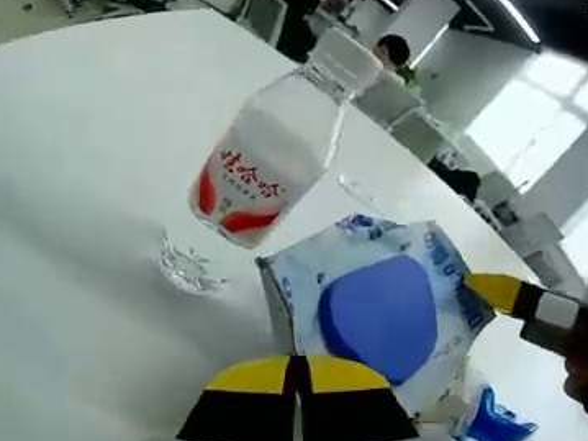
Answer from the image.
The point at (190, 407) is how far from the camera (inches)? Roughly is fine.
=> Estimated at 7 in.
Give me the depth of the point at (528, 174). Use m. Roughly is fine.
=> It's about 2.95 m away.
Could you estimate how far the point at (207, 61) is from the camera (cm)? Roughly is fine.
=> Around 54 cm.
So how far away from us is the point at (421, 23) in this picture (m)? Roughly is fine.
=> It's about 4.85 m away.
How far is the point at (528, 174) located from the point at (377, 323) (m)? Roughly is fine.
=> Estimated: 3.67 m.
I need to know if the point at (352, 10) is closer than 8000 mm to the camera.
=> yes
